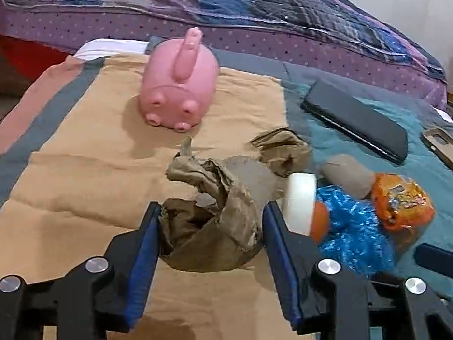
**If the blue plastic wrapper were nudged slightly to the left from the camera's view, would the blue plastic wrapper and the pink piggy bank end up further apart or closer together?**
closer together

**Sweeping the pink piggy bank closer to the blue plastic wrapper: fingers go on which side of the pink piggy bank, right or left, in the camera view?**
left

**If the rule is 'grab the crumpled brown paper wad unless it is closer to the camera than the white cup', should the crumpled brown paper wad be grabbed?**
no

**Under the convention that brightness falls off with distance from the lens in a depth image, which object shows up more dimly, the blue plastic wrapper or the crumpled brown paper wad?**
the blue plastic wrapper

